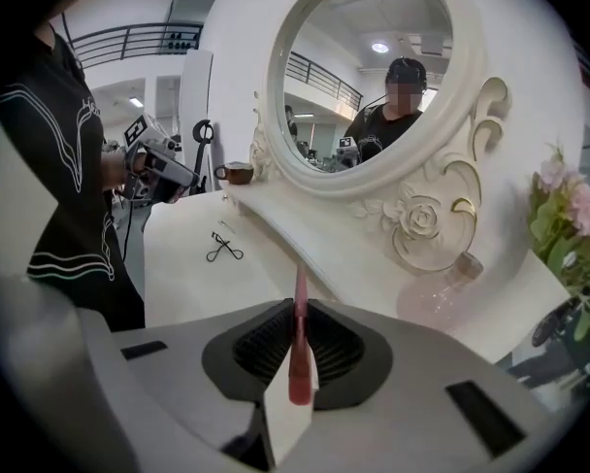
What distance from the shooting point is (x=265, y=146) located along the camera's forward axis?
0.430 metres

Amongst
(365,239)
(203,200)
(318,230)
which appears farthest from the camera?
(203,200)

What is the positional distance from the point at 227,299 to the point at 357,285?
224mm

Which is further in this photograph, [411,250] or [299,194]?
[299,194]

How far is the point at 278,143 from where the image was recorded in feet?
1.220

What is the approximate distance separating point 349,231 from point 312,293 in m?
0.147

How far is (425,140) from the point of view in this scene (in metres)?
0.131

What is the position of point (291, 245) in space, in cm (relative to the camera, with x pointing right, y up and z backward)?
(-0.6, -1.6, -26.4)

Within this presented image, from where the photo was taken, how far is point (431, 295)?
0.148m

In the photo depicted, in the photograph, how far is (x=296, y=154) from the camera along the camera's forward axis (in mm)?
377

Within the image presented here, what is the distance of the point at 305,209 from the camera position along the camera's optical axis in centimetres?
36.3

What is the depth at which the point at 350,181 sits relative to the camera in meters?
0.240

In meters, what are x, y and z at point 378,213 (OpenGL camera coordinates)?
(0.148, 0.040, -0.233)

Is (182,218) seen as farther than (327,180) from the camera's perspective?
Yes

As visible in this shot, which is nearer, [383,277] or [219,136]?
[383,277]

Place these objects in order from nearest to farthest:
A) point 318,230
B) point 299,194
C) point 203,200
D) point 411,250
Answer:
point 411,250, point 318,230, point 299,194, point 203,200

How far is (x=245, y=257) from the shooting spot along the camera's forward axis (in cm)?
33.5

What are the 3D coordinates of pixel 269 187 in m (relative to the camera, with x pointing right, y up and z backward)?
(-0.088, 0.163, -0.475)

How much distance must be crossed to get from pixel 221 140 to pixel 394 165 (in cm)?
111.5

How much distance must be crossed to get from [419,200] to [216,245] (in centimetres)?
43.2

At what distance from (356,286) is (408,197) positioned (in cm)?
15.6

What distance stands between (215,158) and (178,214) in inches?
33.60

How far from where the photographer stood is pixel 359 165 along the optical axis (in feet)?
0.727
